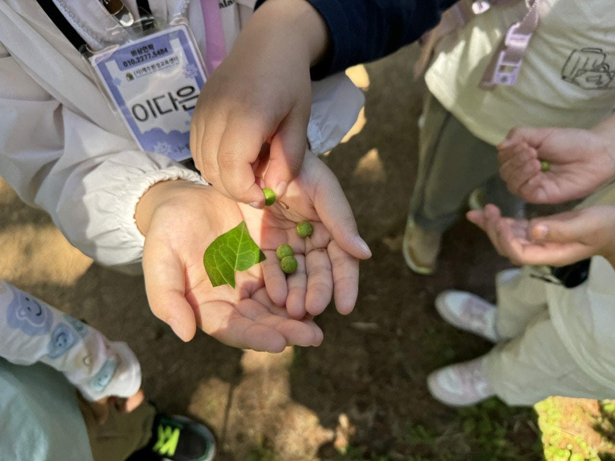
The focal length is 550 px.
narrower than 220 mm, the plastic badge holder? Yep.
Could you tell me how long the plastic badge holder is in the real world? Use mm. 125
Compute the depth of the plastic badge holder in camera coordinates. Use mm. 488
